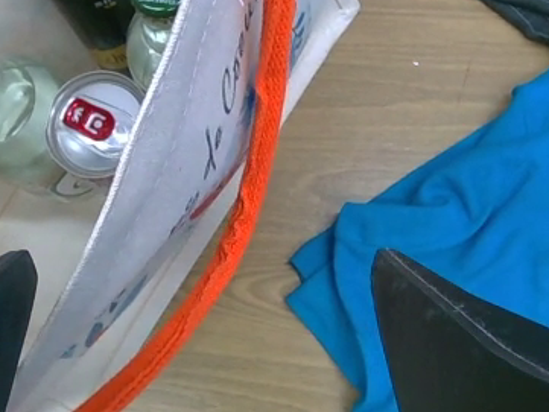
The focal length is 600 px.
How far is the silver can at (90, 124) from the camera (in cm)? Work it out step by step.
Actual size ≈ 5.0 cm
Edges: (72, 173), (109, 73)
Apparent size = sqrt((109 - 72)^2 + (173 - 73)^2) = 107 px
Distance = focal length * actual size / apparent size = 600 * 5.0 / 107 = 28.0 cm
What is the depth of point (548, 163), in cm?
34.5
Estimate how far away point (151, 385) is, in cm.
38.0
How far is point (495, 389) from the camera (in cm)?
8.2
